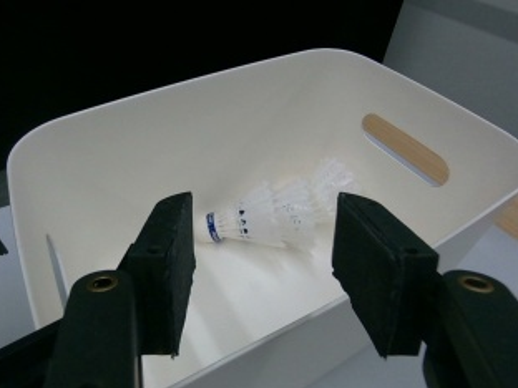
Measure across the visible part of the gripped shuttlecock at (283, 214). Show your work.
Actual size ~ 13.8 cm
Opposite edges: (209, 241), (357, 188)
Apparent size = sqrt((357 - 209)**2 + (241 - 188)**2) = 157 px
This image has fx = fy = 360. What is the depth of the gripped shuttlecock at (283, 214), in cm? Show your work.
Depth = focal length * actual size / apparent size = 360 * 13.8 / 157 = 31.6 cm
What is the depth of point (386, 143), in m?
0.463
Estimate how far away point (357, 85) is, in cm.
29.0
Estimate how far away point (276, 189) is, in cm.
34.7
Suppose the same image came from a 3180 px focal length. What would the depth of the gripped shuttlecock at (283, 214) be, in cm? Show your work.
Depth = focal length * actual size / apparent size = 3180 * 13.8 / 157 = 279.5 cm
